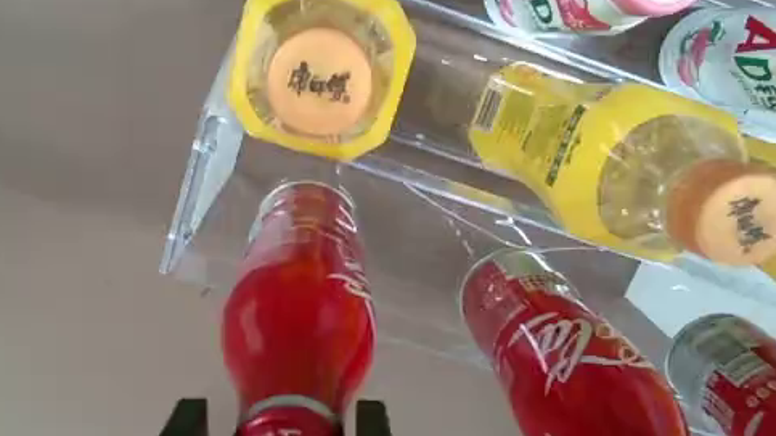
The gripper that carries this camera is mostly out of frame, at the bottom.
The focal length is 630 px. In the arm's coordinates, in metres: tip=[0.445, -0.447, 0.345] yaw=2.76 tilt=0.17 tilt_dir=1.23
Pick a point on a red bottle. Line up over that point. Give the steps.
Red bottle: pixel (299, 301)
Going straight down, the gripper lands at: (283, 431)
Error right in the picture ≈ 0.003 m
Error up in the picture ≈ 0.023 m
Picture right, in the arm's axes = (cos(yaw), sin(yaw)) = (cos(2.76), sin(2.76)) = (-0.928, 0.372)
Picture up, in the arm's axes = (-sin(yaw), cos(yaw)) = (-0.372, -0.928)
Move = error right × picture right + error up × picture up = 0.003 × (-0.928, 0.372) + 0.023 × (-0.372, -0.928) = (-0.011, -0.020) m
Target = tip + move = (0.445, -0.447) + (-0.011, -0.020) = (0.434, -0.467) m
Distance to move = √((-0.011)² + (-0.020)²) = 0.023 m
Lined up before the move (within 0.02 m)? 0.023 ≥ 0.02, so no
